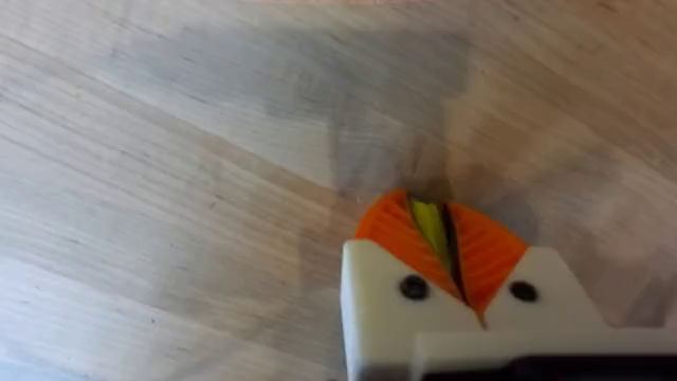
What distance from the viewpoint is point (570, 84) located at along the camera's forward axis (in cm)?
20.3

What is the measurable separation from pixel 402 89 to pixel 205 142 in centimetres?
9.8

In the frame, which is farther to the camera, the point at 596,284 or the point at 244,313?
the point at 596,284

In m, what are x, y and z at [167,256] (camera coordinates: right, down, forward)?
(-0.082, 0.030, 0.188)

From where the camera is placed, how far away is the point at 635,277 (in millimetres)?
237

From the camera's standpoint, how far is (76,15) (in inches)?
6.34

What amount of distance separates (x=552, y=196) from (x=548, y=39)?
8.3cm

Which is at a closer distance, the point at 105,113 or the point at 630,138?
the point at 105,113

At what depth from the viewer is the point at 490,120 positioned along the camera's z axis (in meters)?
0.20

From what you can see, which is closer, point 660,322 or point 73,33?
point 73,33

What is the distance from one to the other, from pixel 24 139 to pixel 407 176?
176mm

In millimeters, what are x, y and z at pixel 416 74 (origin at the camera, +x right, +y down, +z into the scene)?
(40, -59, 189)

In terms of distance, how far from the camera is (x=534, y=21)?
0.19 m

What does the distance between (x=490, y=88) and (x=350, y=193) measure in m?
0.09

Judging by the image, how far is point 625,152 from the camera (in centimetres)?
21.8

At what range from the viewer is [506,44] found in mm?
193

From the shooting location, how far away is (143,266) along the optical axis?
0.19 m

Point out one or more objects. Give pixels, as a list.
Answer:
- vegetable (427, 227)
